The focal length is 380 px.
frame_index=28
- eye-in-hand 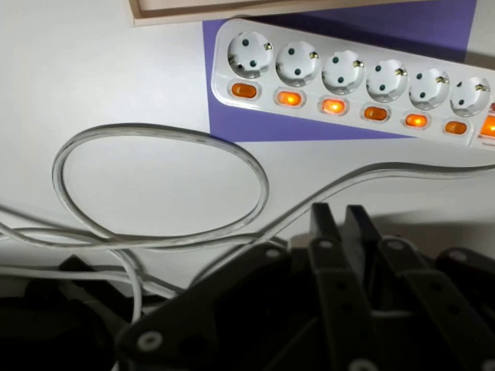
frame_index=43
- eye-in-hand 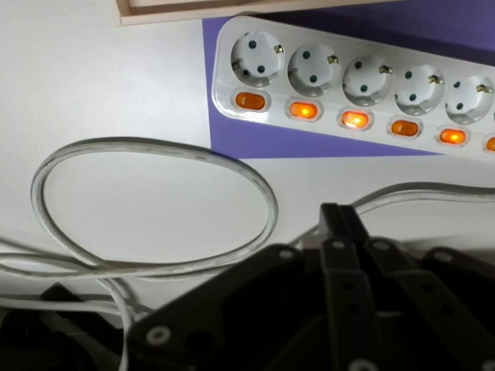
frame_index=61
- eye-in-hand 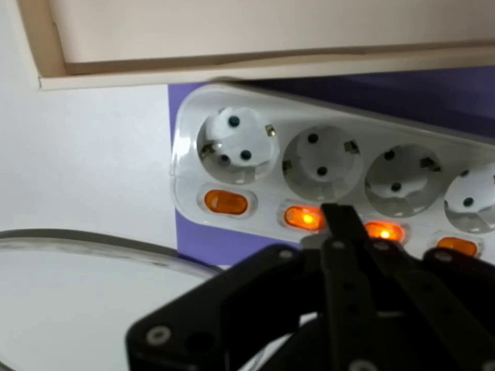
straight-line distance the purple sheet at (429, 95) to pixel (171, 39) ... 14.3 cm
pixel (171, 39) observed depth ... 20.1 cm
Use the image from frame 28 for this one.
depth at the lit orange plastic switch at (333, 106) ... 35.1 cm
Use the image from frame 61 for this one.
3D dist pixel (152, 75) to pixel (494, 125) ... 19.0 cm
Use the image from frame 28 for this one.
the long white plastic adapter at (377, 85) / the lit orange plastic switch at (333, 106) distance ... 5.0 cm
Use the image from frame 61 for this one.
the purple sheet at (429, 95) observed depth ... 20.5 cm
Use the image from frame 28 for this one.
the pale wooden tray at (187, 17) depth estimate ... 33.1 cm
